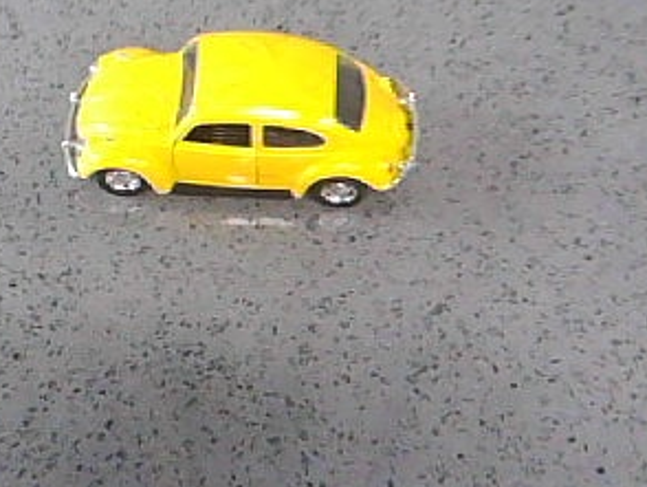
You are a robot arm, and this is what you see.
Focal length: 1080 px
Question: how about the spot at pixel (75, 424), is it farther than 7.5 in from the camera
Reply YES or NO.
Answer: YES.

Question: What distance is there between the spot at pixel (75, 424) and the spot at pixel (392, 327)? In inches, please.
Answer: 3.9 in.

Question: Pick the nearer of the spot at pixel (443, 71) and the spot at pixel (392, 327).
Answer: The spot at pixel (392, 327).

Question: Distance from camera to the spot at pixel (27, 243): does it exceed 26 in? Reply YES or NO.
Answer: NO.

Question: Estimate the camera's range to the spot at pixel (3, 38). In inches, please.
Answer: 14.8 in.

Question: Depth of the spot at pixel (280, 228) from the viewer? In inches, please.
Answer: 13.5 in.

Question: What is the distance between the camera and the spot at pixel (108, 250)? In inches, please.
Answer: 13.2 in.

